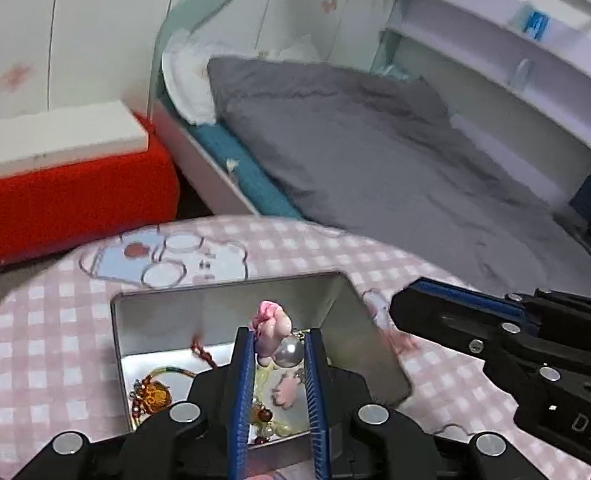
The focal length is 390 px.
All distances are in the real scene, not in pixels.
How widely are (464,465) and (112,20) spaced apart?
1342 millimetres

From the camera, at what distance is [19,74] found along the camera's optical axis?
2.931 ft

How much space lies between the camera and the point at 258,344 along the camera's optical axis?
0.400ft

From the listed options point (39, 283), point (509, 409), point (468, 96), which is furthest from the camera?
point (468, 96)

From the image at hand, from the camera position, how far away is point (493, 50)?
136.3cm

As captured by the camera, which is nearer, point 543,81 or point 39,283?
point 39,283

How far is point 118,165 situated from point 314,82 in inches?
27.52

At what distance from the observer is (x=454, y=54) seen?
4.896 ft

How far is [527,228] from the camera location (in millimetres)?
982

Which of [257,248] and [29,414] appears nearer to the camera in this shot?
[29,414]

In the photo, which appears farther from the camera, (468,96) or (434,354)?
(468,96)

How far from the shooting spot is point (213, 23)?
1.210 m

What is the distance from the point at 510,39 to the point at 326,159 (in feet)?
3.614

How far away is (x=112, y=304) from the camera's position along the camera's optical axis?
174 mm

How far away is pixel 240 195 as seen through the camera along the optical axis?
0.940m

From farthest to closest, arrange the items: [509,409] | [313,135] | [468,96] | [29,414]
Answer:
[468,96] > [313,135] > [509,409] > [29,414]

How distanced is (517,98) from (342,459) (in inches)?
68.13

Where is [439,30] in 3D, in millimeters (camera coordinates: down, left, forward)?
(-984, -683, 1536)

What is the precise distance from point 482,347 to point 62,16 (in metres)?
1.293

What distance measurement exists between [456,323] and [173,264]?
0.223m

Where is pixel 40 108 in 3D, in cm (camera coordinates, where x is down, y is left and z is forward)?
(-43.8, 83.3, 101.4)

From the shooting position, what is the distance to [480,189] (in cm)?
109.7

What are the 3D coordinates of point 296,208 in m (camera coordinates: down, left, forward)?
(-0.072, -0.002, 0.884)
